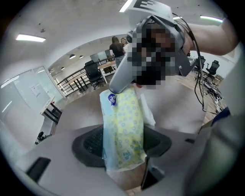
Question: Tell me how far into the scene the point at 143,89 sits, measured from the camera. Give it in mm.
Answer: 438 mm.

Question: Tell me how far into the scene the point at 85,115 sits, measured from the camera. Give it in mm.
Answer: 373 mm.

Question: Tell me how far into the scene the point at 83,106 sits, measured from the camera. Give it in mm.
Answer: 461 mm.

Question: Tell me how far into the scene the point at 151,104 sits, measured from the camera. Give it in mm.
Answer: 320 mm.

Question: Tell me how far into the scene the point at 155,117 sits, measured from the camera. Give it in mm.
Answer: 253 mm.

Question: Tell me how far into the scene the point at 94,73 sits, measured from the camera. Give it in mm.
Answer: 2177 mm.

Question: How far away does the point at 172,126 sit from the point where this was shot? Give it in mm.
Answer: 195 mm.

Question: Judging from the image, how far is the point at 151,104 from the point at 143,89? Give it in mm.
Answer: 155 mm.

